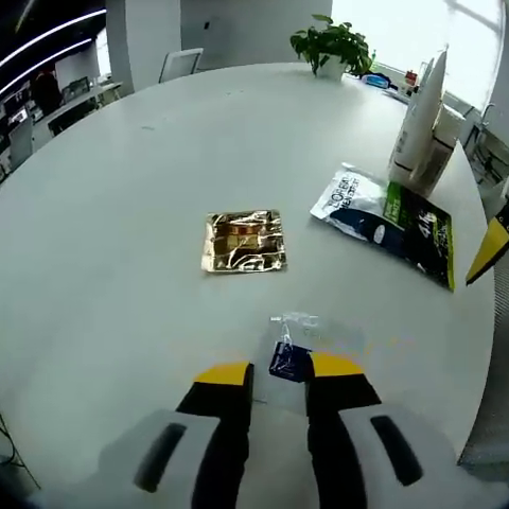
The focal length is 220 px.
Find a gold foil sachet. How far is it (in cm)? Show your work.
Position in the image: (243, 241)
Edges: (204, 244), (284, 239)
Apparent span = √((284 - 204)² + (244 - 239)²) = 80 px
True span ≈ 6.4 cm
Depth = focal length × true span / apparent span = 220 × 6.4 / 80 = 17.6 cm
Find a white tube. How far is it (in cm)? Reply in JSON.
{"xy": [422, 117], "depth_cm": 15.8}
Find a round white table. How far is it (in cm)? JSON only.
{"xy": [119, 265], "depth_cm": 15.6}
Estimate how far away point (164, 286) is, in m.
0.149
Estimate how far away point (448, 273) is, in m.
0.168
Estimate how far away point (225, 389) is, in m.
0.070
